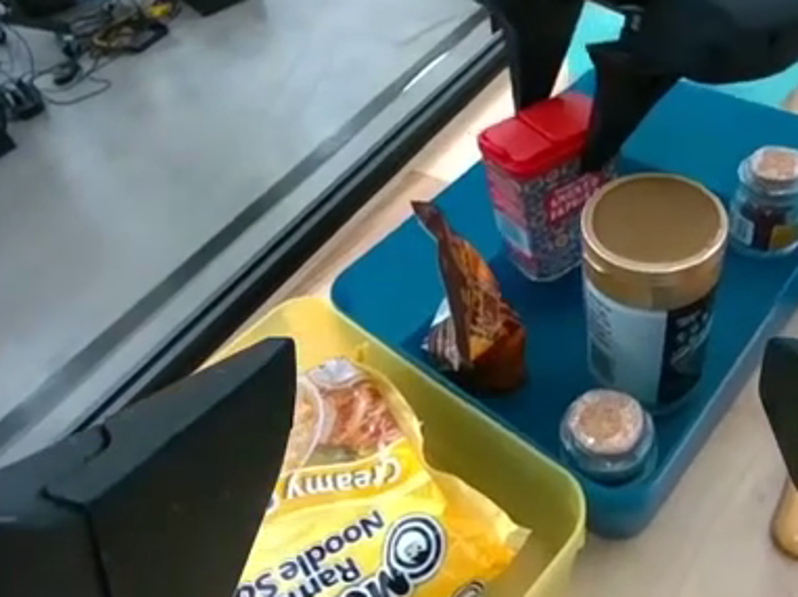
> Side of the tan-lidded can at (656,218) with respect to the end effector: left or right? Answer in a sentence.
Relative to the end effector, the tan-lidded can at (656,218) falls on the right.
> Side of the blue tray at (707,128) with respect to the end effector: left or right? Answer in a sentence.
Relative to the end effector, the blue tray at (707,128) falls on the right.
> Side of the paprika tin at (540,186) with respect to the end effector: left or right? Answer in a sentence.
Relative to the end effector, the paprika tin at (540,186) falls on the right.
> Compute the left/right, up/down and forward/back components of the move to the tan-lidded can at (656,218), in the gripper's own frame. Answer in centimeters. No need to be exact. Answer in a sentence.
In the gripper's frame, the offset from the fingertips to the tan-lidded can at (656,218) is 6 centimeters to the right, 3 centimeters down and 17 centimeters forward.
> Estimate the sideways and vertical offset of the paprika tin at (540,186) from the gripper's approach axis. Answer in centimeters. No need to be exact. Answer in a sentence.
To line the gripper up with the paprika tin at (540,186) in its own frame, it should move 2 centimeters to the right and 3 centimeters down.
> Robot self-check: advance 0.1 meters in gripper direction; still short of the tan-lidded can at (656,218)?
yes
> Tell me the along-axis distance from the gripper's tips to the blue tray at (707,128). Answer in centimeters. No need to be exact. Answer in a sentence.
The blue tray at (707,128) lies ahead of the gripper tips, along the gripper axis, by 34 centimeters.
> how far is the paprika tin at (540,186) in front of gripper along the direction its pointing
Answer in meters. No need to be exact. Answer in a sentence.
The approach-axis offset between the TCP and the paprika tin at (540,186) is 0.23 meters.
